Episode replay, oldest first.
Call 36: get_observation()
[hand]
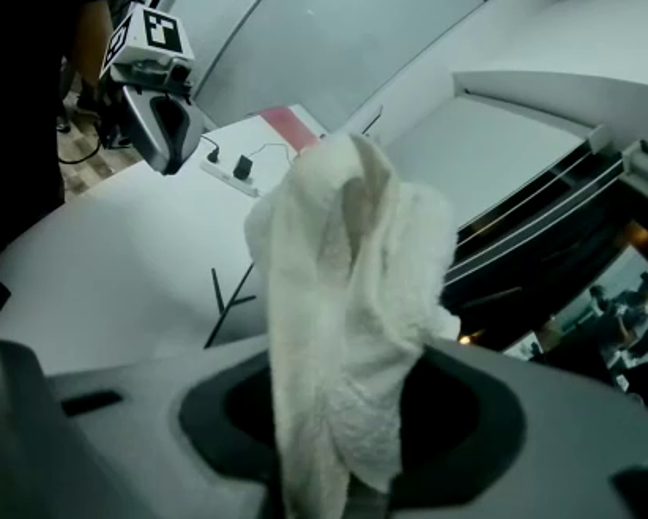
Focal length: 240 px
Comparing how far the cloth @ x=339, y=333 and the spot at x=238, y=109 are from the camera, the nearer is the cloth @ x=339, y=333.
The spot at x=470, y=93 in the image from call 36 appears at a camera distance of 1105 mm.
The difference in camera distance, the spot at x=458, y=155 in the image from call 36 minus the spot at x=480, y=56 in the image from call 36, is -183 mm.
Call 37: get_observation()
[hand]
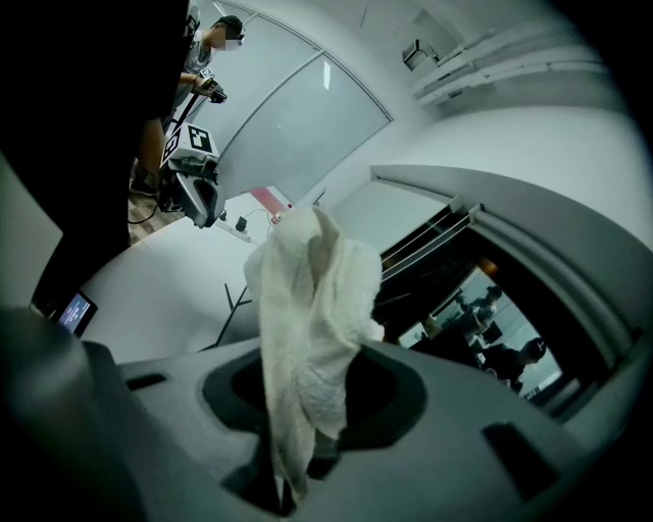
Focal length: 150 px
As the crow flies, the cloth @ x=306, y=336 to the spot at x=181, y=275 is 591 mm.
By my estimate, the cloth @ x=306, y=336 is 81 mm from the camera.
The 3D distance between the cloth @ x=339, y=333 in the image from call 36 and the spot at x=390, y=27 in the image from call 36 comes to 1909 mm.
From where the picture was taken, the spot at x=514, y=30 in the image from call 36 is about 794 mm away.
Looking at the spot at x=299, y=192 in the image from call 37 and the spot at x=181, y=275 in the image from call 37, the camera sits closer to the spot at x=181, y=275 in the image from call 37.
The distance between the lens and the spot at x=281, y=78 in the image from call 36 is 1464 mm.
